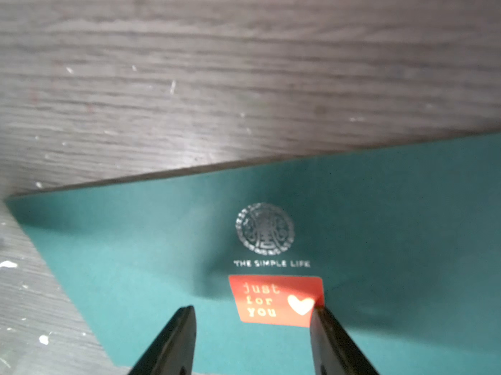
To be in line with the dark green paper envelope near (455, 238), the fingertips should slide 0.058 m to the right.
